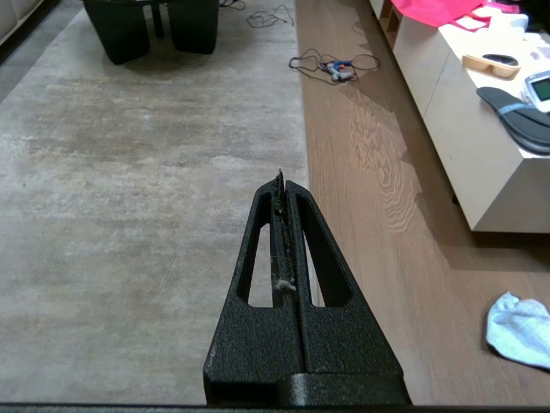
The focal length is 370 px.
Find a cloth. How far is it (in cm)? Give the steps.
Pixel: (522, 329)
Endpoints: (516, 362), (535, 300)
Span in pixels = √((535 - 516)² + (362 - 300)²) = 65 px
Real span ≈ 18.1 cm
Distance = focal length · real span / span in pixels = 370 · 18.1 / 65 = 103.0 cm
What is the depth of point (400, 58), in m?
1.765
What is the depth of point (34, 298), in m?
1.094
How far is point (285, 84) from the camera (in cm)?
183.6
